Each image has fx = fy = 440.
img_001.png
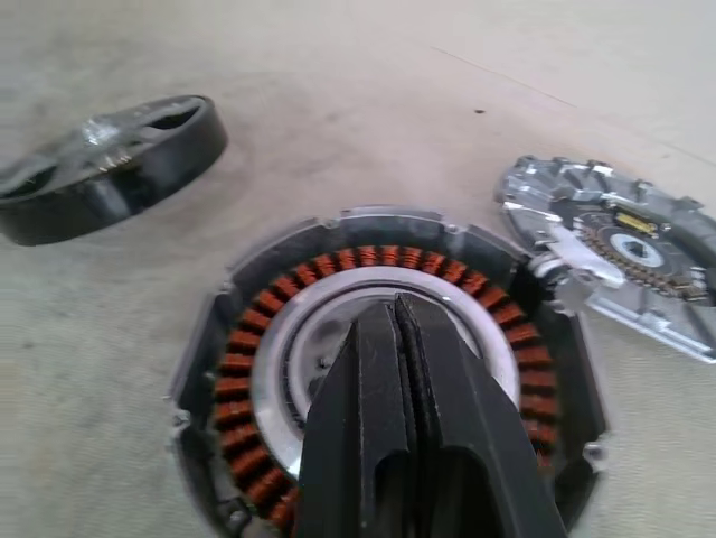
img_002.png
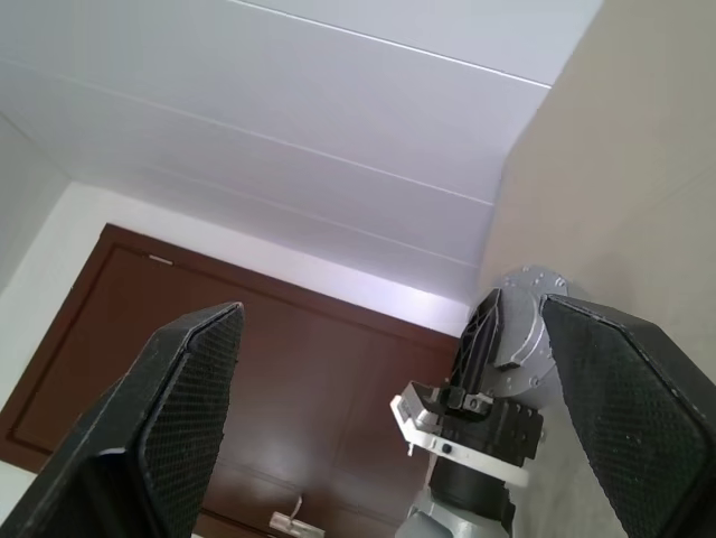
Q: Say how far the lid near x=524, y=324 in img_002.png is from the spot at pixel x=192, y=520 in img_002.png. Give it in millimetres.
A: 222 mm
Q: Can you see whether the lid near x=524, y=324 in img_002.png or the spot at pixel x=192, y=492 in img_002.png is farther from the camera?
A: the lid near x=524, y=324 in img_002.png
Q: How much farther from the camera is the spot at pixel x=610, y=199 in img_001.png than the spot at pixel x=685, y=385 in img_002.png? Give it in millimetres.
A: 91 mm
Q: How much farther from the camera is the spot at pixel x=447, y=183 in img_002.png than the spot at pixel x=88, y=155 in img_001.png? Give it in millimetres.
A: 807 mm
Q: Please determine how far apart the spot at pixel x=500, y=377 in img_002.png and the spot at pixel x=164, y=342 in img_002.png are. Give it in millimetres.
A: 228 mm
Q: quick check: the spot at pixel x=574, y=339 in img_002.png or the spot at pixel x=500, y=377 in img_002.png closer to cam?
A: the spot at pixel x=574, y=339 in img_002.png
